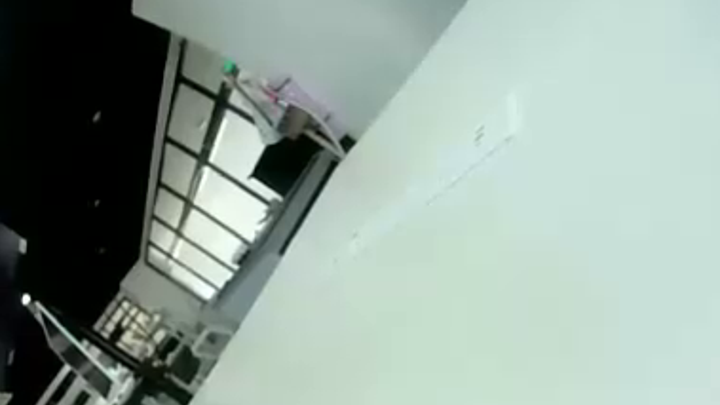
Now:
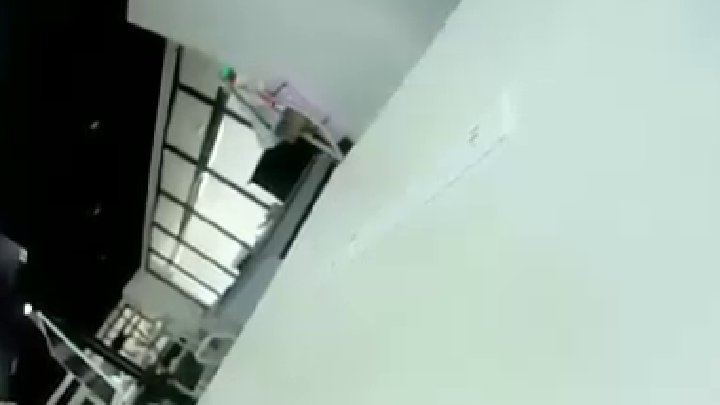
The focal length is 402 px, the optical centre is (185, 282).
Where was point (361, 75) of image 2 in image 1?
[365, 73]
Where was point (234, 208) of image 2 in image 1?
[234, 203]
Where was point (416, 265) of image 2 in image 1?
[417, 265]
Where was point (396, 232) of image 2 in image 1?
[397, 232]
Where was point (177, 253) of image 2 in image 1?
[176, 247]
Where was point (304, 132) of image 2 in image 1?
[307, 128]
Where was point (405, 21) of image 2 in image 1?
[409, 21]
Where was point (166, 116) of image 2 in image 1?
[168, 110]
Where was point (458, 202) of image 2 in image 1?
[461, 203]
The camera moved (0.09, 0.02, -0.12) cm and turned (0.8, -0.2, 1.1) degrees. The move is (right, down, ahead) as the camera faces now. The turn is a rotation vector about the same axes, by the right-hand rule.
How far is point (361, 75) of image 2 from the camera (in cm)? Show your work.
In image 1: (365, 73)
Lens distortion: too large to triangulate
Estimated depth ≈ 208.0 cm
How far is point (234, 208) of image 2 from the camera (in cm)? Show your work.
In image 1: (234, 203)
Lens distortion: small
With the camera's turn undone = (234, 203) rotated by (-0.8, 0.2, -1.1) degrees = (234, 208)
Disparity in x = 234 - 234 = 0 px, too small to triangulate
Estimated depth ≈ 456.0 cm
